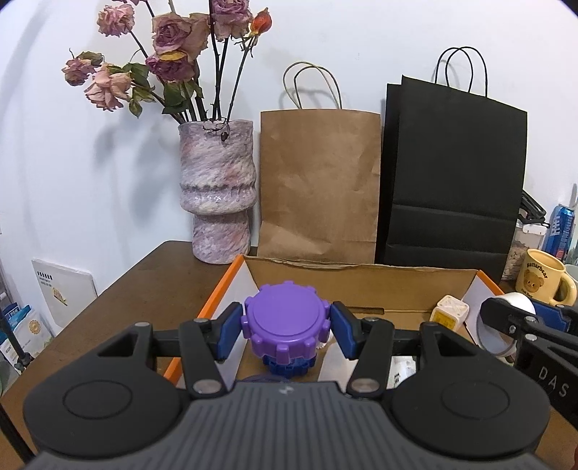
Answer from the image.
[request] I'd like to know the distance between the surface at (81, 263) and the surface at (170, 165). Give it in cm. Return JSON.
[reply] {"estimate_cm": 49.3}
[request] How far off is the surface at (165, 255) from the surface at (235, 38)? Give it in cm. Return JSON.
[reply] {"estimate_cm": 39.9}
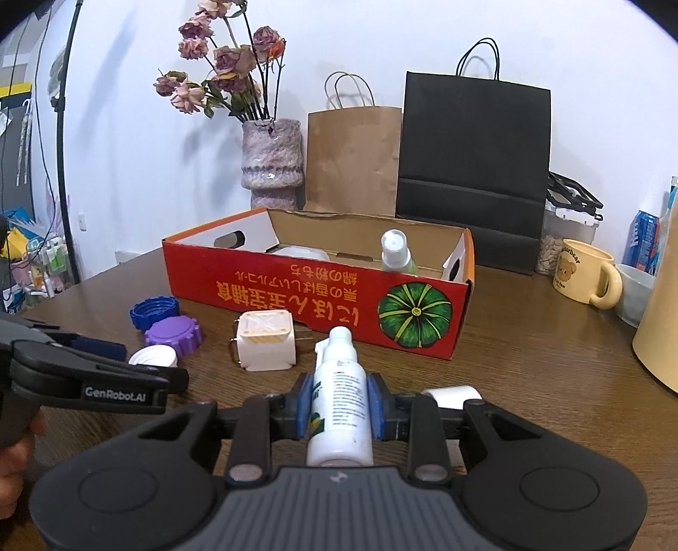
[request] I'd like to know the distance between the surface at (468, 172) and the surface at (366, 458). Give it in cm. Return JSON.
[reply] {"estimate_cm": 49.2}
[request] How far off is the surface at (329, 286) from the surface at (160, 157)? Give it in cm. Return JSON.
[reply] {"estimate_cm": 93.8}
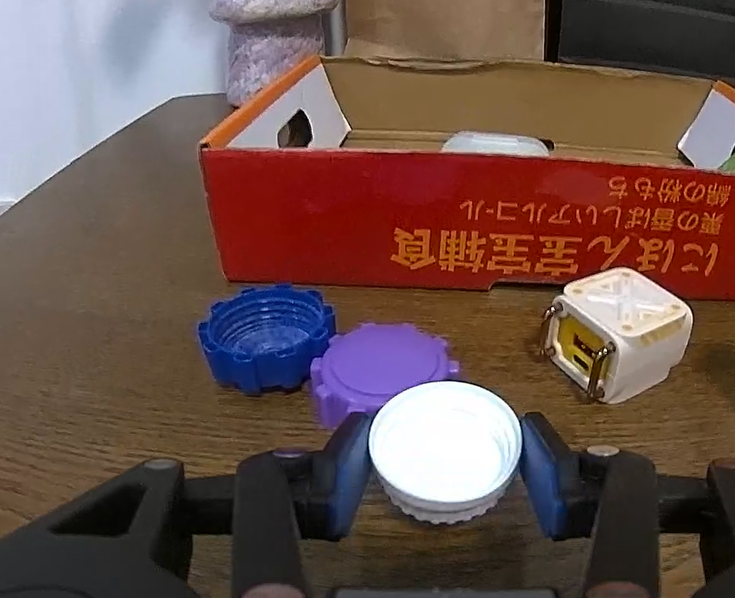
[request] I'd like to know the distance between the surface at (41, 233) and the surface at (314, 1). Give it in cm. Return JSON.
[reply] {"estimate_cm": 33.2}
[request] How far off is the surface at (657, 327) from the surface at (430, 457)? Give it in cm. Return JSON.
[reply] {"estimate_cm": 10.9}
